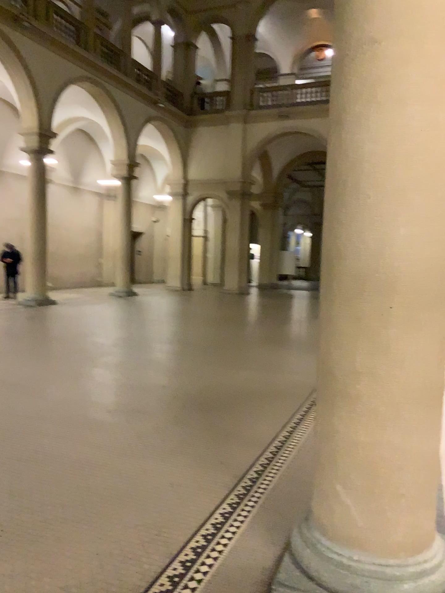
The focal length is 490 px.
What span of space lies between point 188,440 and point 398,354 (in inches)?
92.8

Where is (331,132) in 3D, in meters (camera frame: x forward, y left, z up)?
(2.10, -0.47, 0.67)

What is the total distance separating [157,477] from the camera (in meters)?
3.23

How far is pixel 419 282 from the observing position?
1.90 m

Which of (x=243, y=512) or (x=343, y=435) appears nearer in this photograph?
(x=343, y=435)

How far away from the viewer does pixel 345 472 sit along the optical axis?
203 cm

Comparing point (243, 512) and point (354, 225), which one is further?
point (243, 512)

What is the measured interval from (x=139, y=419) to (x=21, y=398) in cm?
127

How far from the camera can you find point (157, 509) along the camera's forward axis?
2816 millimetres

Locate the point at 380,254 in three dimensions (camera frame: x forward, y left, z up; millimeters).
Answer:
(1936, -622, 138)

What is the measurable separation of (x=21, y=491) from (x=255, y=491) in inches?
56.1

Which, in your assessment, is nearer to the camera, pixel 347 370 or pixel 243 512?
pixel 347 370

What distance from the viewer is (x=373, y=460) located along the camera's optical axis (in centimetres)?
198

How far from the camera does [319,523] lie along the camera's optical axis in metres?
2.15

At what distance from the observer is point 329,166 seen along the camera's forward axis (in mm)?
2076

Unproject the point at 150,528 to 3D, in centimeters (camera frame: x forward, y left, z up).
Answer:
(262, 38, -127)

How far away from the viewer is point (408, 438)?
197 cm

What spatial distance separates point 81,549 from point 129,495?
1.84ft

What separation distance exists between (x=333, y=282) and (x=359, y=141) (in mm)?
570

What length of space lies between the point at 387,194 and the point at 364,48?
0.58 meters

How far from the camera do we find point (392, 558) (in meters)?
2.00
